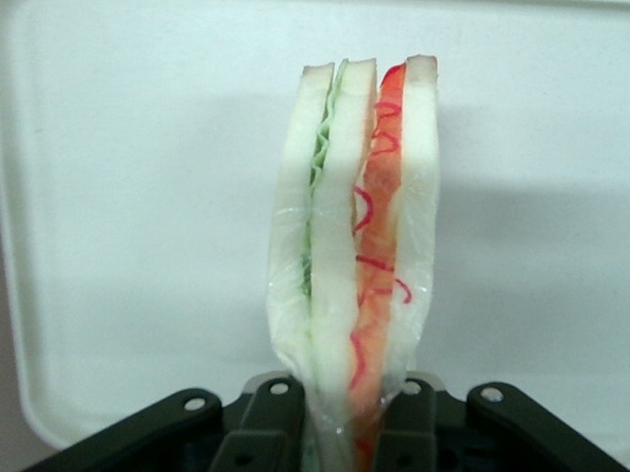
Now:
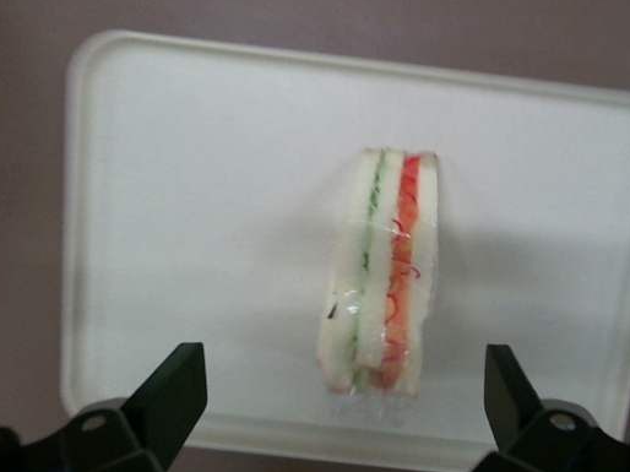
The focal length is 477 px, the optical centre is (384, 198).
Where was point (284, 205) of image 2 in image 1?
[263, 170]
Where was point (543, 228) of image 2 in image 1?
[580, 178]
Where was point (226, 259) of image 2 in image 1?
[198, 240]
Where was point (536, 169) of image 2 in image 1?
[569, 105]
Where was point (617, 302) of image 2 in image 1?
out of view
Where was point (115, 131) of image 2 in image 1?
[45, 92]
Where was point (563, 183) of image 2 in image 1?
[603, 120]
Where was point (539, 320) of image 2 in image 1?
[579, 288]
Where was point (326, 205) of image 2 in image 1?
hidden
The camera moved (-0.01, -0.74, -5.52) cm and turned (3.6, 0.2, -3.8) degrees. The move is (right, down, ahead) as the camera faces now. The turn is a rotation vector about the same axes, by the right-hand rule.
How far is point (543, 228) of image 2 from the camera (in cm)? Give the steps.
Same point in image 1: (580, 178)
Lens distortion: small
Without the rotation = (580, 178) rotated by (-3.6, -0.2, 3.8) degrees = (578, 221)
Disparity in x = 578 - 543 = 35 px
Pixels from centre = 578 - 384 = 194 px
Depth = (focal length * move right - pixels from centre * move ahead) / disparity = (477 * (-0.01) - 194 * (-5.52)) / 35 = (-4.77 - (-1070.88)) / 35 = 1066.11 / 35 = 30.5 cm
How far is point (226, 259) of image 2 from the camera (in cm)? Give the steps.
Same point in image 1: (198, 240)
Lens distortion: small
Without the rotation = (198, 240) rotated by (-3.6, -0.2, 3.8) degrees = (191, 258)
Disparity in x = 191 - 226 = -35 px
Pixels from centre = 191 - 384 = -193 px
Depth = (focal length * move right - pixels from centre * move ahead) / disparity = (477 * (-0.01) - (-193) * (-5.52)) / (-35) = (-4.77 - 1065.36) / (-35) = -1070.13 / (-35) = 30.6 cm
